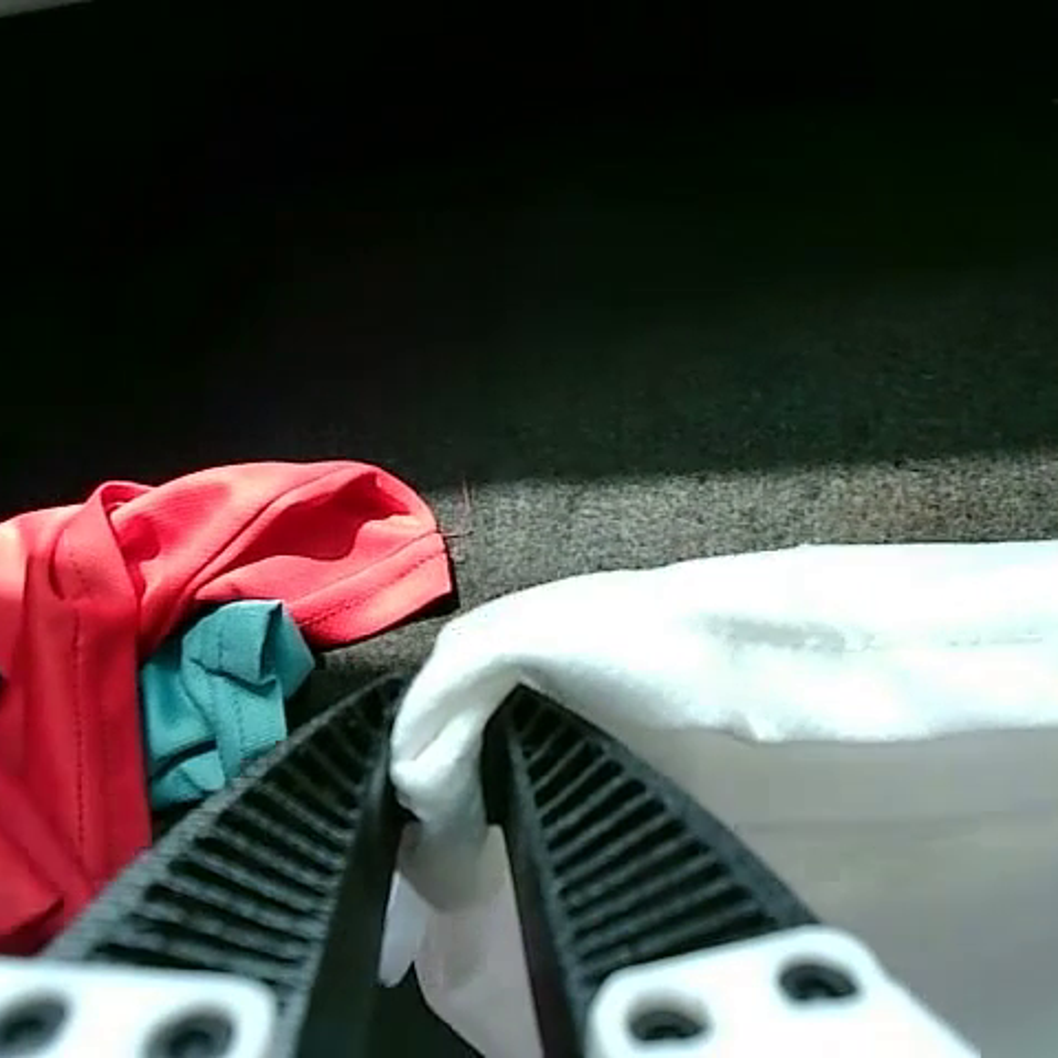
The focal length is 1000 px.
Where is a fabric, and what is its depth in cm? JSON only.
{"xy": [217, 684], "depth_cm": 26.8}
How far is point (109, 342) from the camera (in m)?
0.351
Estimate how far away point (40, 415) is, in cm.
34.3
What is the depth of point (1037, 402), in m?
0.265
